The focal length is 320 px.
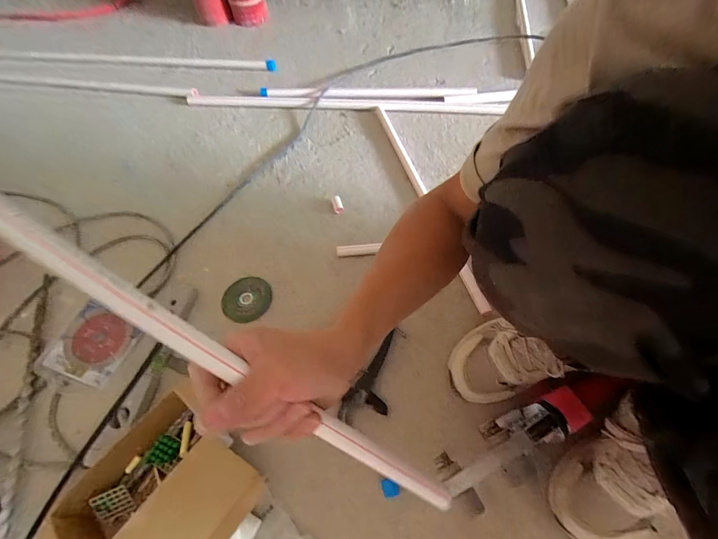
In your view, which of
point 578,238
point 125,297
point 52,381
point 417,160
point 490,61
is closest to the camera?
point 578,238

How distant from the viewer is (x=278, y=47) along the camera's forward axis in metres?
1.085

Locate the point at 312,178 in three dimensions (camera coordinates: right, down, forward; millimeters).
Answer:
(-110, -216, 770)

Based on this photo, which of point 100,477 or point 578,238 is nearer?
point 578,238

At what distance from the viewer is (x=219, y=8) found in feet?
3.580

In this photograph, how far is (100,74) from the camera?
3.298ft

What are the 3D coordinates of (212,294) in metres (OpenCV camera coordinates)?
(-0.279, 0.047, 0.613)

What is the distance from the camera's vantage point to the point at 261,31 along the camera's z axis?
3.386ft

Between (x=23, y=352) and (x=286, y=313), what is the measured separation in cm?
47.1

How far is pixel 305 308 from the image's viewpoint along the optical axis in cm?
59.9

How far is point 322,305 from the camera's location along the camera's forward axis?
0.598 meters

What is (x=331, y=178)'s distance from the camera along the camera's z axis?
767 millimetres

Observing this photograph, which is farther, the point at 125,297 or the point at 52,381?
the point at 52,381

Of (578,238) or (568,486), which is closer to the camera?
(578,238)

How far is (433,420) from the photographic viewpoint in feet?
1.642

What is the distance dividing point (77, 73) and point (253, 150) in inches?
27.12

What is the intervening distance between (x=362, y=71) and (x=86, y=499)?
1.109m

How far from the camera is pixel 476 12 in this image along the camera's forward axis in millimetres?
1199

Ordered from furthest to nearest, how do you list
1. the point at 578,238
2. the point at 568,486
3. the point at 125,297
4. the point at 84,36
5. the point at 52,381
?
the point at 84,36, the point at 52,381, the point at 568,486, the point at 125,297, the point at 578,238

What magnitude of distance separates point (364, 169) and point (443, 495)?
2.176 feet

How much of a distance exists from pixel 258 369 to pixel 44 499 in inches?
19.44

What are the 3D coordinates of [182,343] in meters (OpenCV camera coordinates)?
(-0.130, 0.055, 0.236)

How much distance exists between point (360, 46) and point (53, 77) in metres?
0.961
